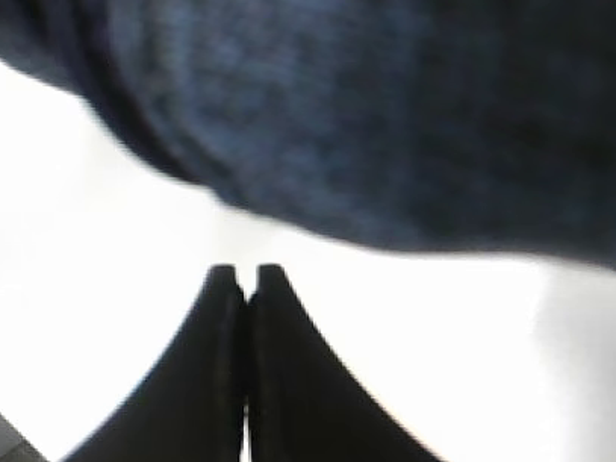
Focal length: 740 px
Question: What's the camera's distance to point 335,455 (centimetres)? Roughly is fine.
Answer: 7

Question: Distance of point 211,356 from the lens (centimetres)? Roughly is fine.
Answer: 9

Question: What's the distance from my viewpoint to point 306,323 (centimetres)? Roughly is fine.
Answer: 10

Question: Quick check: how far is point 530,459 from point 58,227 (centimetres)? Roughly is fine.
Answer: 18

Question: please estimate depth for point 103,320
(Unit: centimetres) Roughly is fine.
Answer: 26

